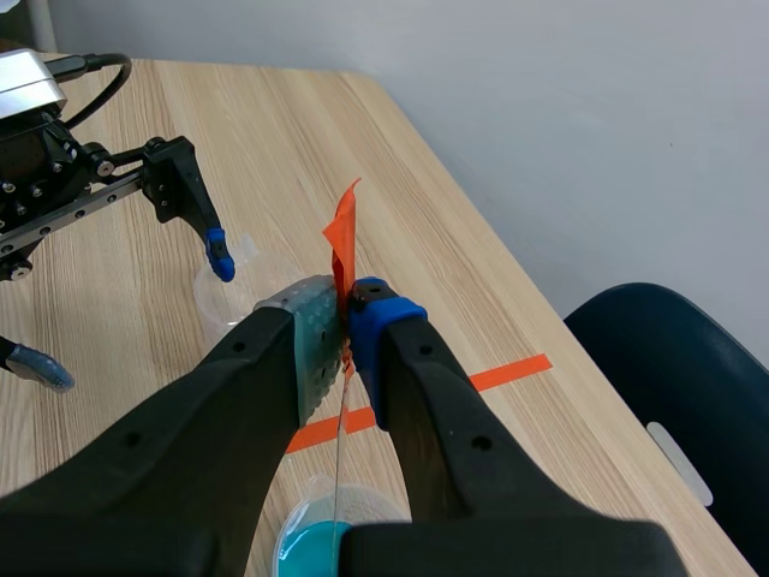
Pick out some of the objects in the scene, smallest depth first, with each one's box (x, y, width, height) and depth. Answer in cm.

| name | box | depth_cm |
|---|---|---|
| blue liquid | [278, 521, 74, 56] | 34.3 |
| clear plastic cup | [272, 475, 137, 102] | 39.0 |
| orange tape strip | [286, 353, 267, 100] | 44.0 |
| dark blue chair | [565, 284, 204, 291] | 56.8 |

